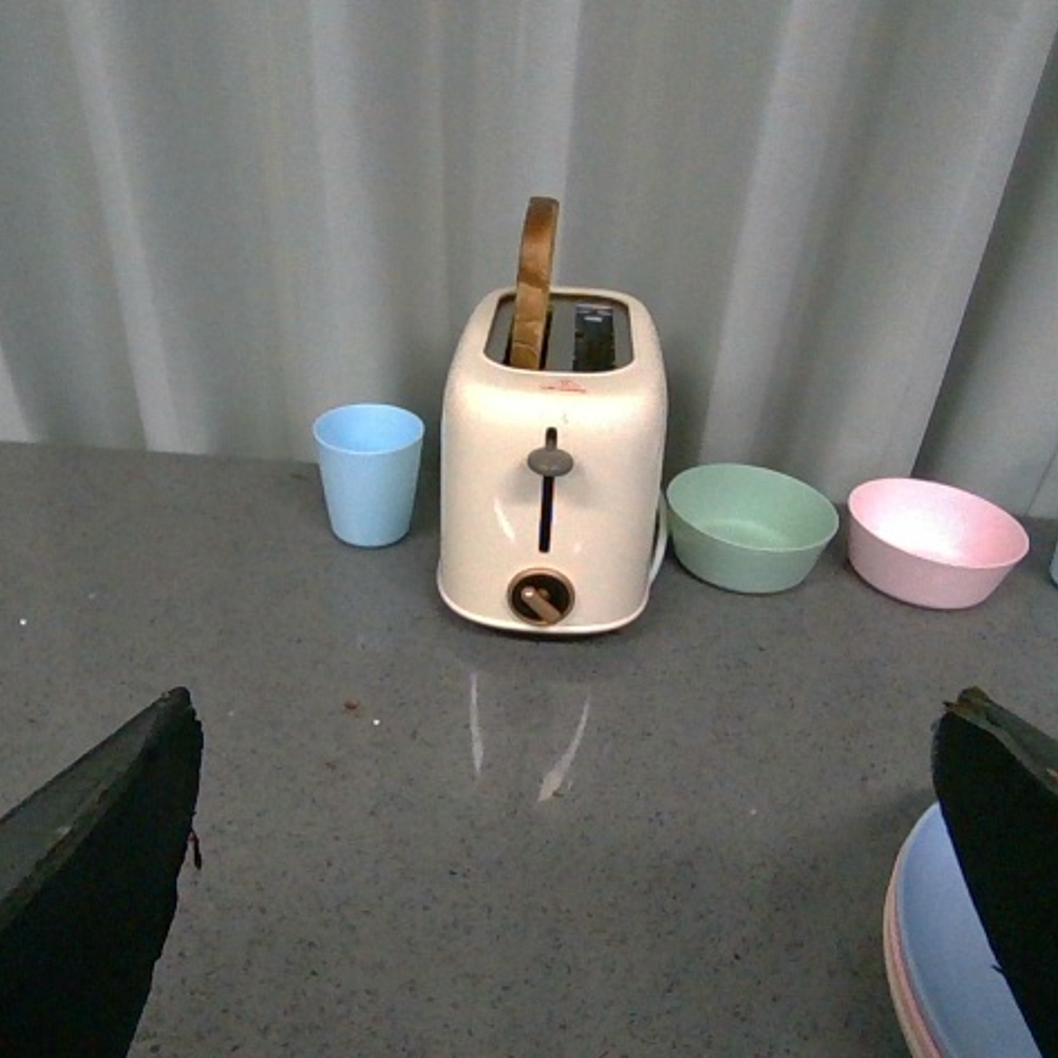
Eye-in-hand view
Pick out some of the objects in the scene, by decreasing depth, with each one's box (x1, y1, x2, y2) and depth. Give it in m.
green bowl: [667, 463, 839, 593], 0.683 m
pink bowl: [848, 479, 1029, 608], 0.666 m
blue cup: [313, 403, 425, 548], 0.592 m
cream toaster: [438, 286, 667, 635], 0.495 m

